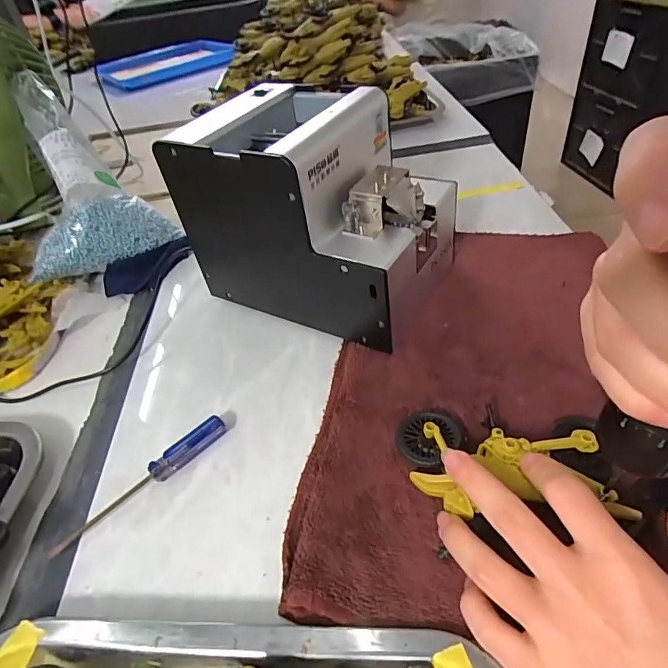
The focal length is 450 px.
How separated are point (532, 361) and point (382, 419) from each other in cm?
11.4

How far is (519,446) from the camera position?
0.818 feet

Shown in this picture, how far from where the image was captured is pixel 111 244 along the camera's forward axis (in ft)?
1.418

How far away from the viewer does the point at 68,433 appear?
32.5cm

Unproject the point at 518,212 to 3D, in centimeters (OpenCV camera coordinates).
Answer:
(18.7, -12.3, 45.6)

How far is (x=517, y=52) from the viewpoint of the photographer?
1.232 meters

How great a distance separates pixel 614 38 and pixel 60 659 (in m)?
2.176

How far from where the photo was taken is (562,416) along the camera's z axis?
0.279 metres

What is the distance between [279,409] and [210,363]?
0.257ft

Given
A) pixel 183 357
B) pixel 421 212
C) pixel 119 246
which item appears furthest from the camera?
pixel 119 246

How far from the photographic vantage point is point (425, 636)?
7.81 inches

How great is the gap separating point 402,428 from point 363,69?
1.788ft

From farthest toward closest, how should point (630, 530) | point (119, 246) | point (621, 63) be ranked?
point (621, 63), point (119, 246), point (630, 530)

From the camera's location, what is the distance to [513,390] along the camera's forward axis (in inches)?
11.65

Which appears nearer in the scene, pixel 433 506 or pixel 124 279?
pixel 433 506

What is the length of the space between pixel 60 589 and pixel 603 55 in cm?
217.9

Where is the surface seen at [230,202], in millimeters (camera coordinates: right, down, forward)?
(-77, -98, 335)

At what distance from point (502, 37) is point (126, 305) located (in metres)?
1.383

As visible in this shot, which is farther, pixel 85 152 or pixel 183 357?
pixel 85 152

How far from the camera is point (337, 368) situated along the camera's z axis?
333 millimetres

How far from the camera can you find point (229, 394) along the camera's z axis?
336mm

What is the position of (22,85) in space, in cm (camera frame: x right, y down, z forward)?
(-32.4, -25.8, 46.9)

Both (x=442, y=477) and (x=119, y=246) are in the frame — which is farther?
(x=119, y=246)
